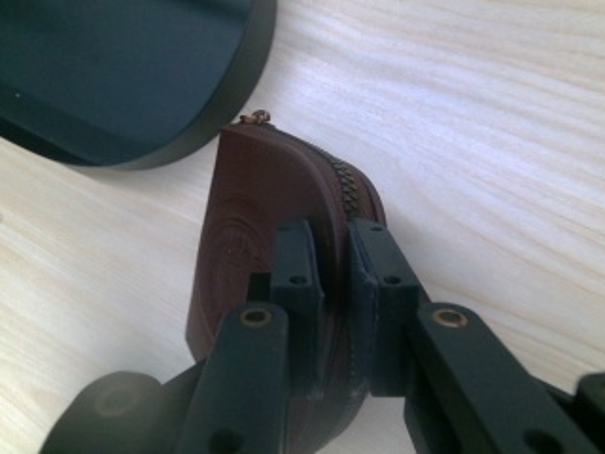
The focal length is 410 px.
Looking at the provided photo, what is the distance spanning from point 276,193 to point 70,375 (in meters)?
0.162

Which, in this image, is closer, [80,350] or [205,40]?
[205,40]

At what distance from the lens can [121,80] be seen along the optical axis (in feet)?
0.653

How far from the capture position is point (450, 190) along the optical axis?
0.174 m

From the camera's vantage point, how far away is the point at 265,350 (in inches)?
2.48

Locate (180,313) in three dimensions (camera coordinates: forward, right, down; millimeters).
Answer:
(202, -60, 43)

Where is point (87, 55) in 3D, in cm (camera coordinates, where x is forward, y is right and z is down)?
(20.2, -10.8, -8.6)

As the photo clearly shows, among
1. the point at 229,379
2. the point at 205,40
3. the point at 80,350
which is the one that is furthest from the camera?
the point at 80,350

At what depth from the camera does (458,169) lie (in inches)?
6.81

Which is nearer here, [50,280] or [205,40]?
[205,40]

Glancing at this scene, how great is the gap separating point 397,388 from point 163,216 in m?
0.152

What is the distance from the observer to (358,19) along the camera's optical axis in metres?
0.177

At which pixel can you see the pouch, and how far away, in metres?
(259, 199), 0.160 metres

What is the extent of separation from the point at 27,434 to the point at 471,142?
0.276 metres

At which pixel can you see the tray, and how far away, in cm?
[80, 65], 20.3 cm

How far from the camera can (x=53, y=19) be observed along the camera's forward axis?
0.205m

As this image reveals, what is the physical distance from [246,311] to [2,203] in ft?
0.704

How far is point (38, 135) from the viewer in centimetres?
21.2

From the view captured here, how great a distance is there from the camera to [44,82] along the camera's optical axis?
209mm
